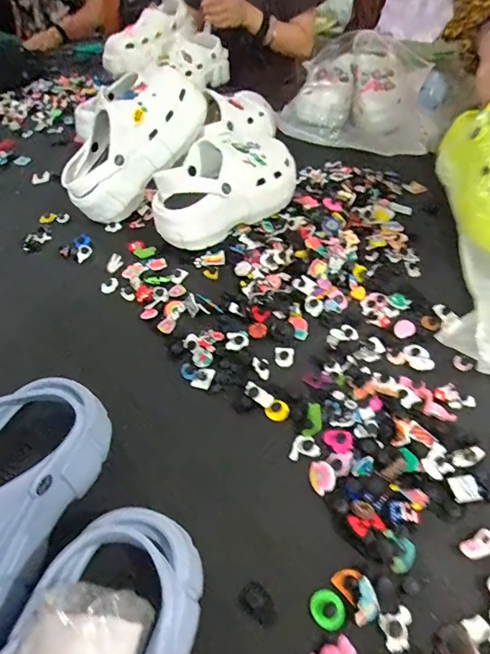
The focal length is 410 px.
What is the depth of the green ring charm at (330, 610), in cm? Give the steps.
Opposite edges: (328, 588), (328, 632)
True size ≈ 3.4 cm
Apparent size = 632 − 588 = 44 px
Distance = focal length × true size ÷ apparent size = 410 × 3.4 ÷ 44 = 31.7 cm
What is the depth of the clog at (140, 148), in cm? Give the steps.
Opposite edges: (186, 76), (73, 204)
True size ≈ 26.0 cm
Apparent size = √((186 − 73)² + (204 − 76)²) = 171 px
Distance = focal length × true size ÷ apparent size = 410 × 26.0 ÷ 171 = 62.3 cm
